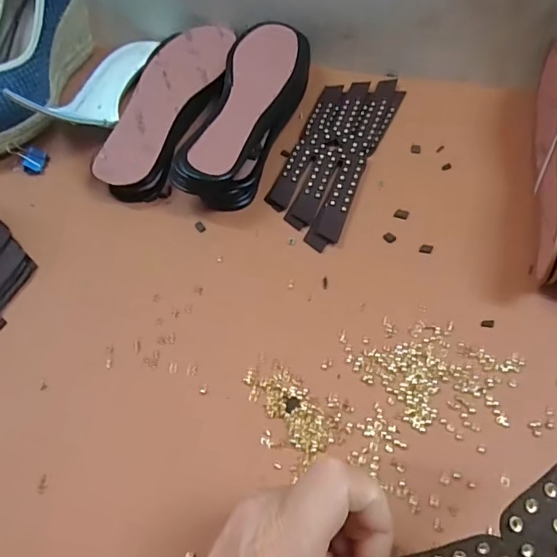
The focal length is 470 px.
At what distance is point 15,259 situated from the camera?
384 mm

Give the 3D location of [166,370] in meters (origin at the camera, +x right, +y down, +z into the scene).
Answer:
(-0.079, 0.065, 0.330)

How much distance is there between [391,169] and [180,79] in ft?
0.757

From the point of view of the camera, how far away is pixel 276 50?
45.1 centimetres

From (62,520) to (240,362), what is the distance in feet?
0.469

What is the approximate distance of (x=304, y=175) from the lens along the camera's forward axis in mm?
419

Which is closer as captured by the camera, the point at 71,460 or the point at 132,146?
the point at 71,460

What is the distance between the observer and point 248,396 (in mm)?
318

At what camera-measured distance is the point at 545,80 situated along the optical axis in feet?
1.436

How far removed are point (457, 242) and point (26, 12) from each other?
0.480m

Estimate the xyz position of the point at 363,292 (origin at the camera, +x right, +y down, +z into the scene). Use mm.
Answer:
(65, 11, 359)

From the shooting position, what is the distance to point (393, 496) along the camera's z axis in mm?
279

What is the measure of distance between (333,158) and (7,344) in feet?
1.014

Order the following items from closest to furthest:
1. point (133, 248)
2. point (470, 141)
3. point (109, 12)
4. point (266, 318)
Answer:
point (266, 318) → point (133, 248) → point (470, 141) → point (109, 12)

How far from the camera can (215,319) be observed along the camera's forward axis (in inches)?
13.79

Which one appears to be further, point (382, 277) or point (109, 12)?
point (109, 12)

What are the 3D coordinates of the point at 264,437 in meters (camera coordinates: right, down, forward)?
(-0.009, 0.103, 0.302)

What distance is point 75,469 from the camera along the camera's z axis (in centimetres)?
29.7

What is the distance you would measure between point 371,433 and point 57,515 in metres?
0.199

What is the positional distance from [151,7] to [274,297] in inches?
14.88

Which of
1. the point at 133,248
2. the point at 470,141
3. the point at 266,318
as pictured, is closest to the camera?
the point at 266,318

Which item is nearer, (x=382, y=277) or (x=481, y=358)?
(x=481, y=358)

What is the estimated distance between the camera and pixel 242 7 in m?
0.501
